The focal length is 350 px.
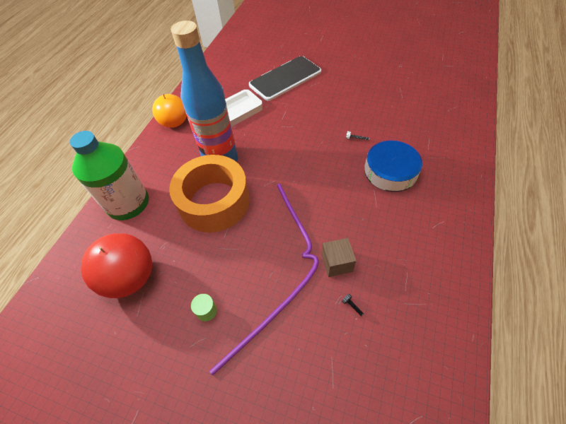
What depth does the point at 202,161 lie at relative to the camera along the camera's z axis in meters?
0.541

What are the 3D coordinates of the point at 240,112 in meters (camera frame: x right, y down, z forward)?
(-0.080, -0.191, 0.667)

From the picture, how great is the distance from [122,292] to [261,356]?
189 millimetres

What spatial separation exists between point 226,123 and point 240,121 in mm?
139

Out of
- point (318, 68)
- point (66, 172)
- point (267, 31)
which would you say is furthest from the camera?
point (66, 172)

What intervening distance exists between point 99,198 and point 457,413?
525 millimetres

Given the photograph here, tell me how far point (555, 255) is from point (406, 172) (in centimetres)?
111.8

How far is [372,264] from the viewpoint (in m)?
0.487

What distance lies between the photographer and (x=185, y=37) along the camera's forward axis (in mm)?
409

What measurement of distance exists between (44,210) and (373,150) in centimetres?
148.3

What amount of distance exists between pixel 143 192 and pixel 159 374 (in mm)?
267

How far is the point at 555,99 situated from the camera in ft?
5.666

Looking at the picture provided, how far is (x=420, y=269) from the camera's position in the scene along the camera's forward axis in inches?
18.90

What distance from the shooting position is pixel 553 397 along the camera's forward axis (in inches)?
40.55

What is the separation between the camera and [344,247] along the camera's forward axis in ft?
1.523

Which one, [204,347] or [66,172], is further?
[66,172]

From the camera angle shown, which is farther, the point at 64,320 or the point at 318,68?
the point at 318,68

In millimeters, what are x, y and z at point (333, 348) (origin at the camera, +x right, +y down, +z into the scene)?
(62, 167, 428)

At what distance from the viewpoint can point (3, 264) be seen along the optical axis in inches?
53.12

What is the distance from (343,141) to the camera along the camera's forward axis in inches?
24.32

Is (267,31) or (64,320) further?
(267,31)

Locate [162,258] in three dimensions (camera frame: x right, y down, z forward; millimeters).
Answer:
(-174, 67, 506)

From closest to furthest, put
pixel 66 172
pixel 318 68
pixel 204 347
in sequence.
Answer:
pixel 204 347 → pixel 318 68 → pixel 66 172
